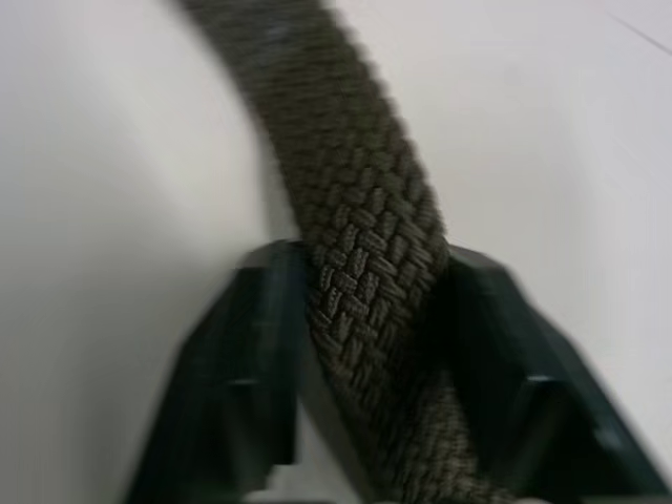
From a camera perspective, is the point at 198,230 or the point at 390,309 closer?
the point at 390,309

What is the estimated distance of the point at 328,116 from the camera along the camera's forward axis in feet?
0.279

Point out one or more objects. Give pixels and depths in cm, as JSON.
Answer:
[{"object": "belt", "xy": [357, 179], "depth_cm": 7.9}]

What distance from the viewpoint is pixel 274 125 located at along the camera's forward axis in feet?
0.297

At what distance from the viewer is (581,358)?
0.204 ft

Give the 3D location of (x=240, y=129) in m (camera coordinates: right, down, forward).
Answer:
(-0.024, -0.032, 0.107)

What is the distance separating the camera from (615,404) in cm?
5.9

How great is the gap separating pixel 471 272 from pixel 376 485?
0.148ft

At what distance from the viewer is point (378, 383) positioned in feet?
0.250

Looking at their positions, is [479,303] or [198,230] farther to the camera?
[198,230]

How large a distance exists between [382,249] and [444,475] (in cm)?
4.4

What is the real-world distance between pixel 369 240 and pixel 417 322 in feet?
0.057

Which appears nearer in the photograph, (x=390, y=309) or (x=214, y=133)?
(x=390, y=309)

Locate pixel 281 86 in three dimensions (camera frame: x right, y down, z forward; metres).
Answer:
(-0.011, -0.037, 0.091)

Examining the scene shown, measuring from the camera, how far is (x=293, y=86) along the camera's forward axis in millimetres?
90

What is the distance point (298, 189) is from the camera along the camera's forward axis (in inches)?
3.31

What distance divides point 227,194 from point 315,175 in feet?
0.101

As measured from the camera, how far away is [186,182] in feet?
0.338
